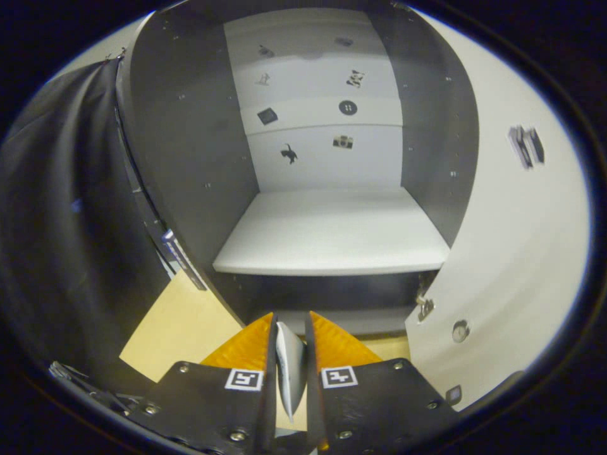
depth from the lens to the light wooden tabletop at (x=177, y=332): 48.6 centimetres
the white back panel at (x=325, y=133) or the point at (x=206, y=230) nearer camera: the point at (x=206, y=230)
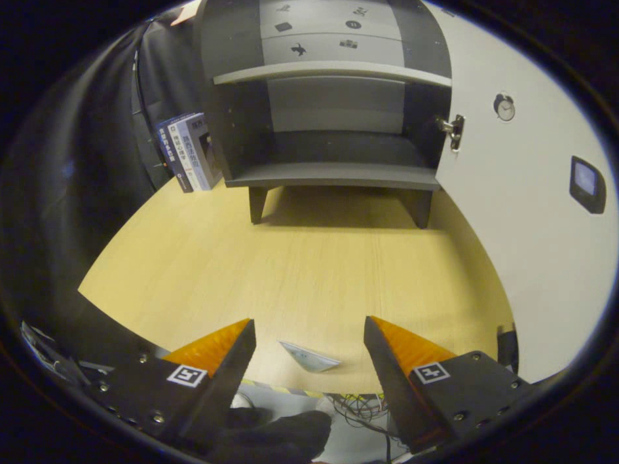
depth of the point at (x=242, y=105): 33.6 centimetres
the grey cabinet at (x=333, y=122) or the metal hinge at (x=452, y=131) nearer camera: the metal hinge
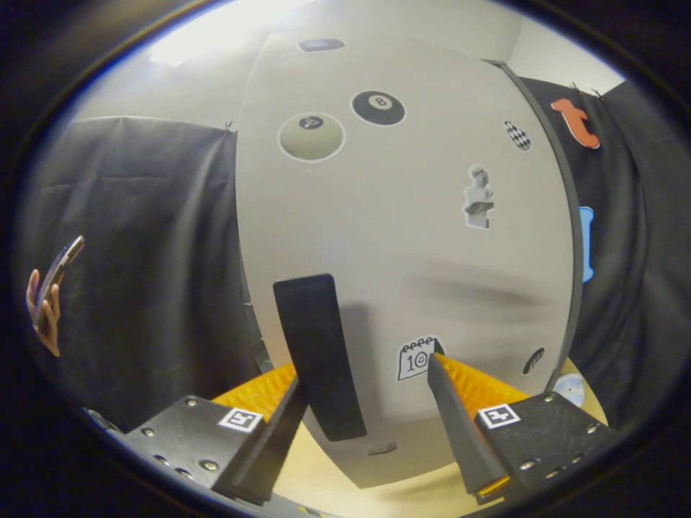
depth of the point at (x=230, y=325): 91.5 centimetres
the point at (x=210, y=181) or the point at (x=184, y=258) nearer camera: the point at (x=184, y=258)
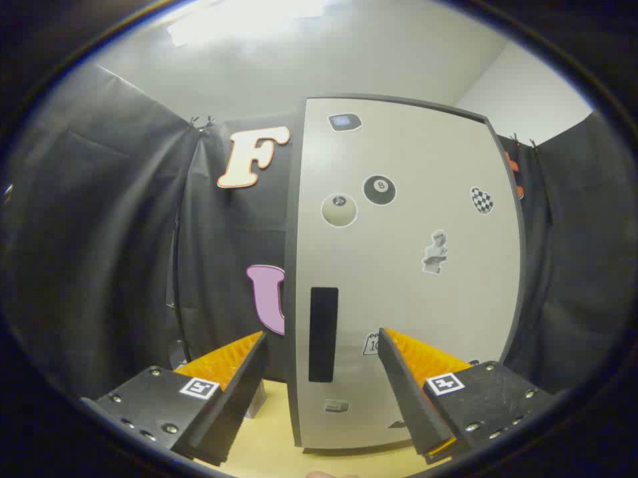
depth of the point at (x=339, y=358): 24.4 centimetres
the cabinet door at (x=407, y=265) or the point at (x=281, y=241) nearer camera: the cabinet door at (x=407, y=265)
